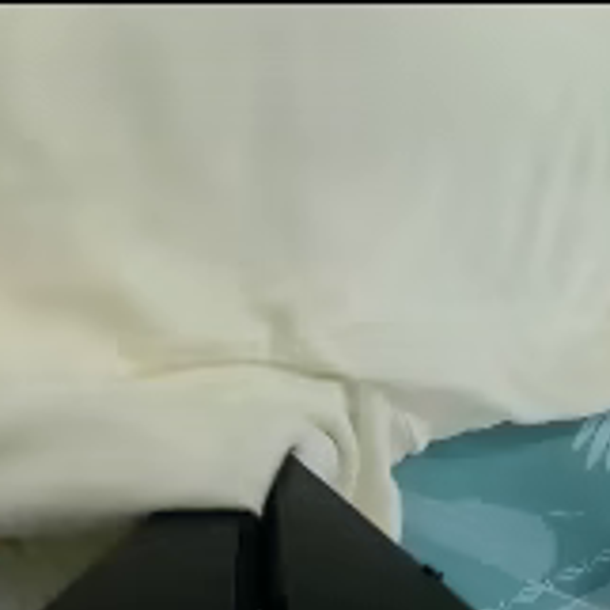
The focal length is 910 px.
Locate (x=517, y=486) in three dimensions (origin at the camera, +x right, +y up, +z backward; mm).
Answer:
(86, -74, -373)

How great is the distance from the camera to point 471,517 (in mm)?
356

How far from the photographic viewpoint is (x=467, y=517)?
0.354 m

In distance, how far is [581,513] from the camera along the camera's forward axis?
422 millimetres

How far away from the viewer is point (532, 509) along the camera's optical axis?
38.9cm

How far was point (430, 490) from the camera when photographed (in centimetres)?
32.9

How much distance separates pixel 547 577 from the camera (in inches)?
16.50

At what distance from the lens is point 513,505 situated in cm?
37.6

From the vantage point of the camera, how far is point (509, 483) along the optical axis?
14.47 inches

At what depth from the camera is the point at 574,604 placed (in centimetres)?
45.0

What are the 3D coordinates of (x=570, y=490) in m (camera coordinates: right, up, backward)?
(0.118, -0.083, -0.406)
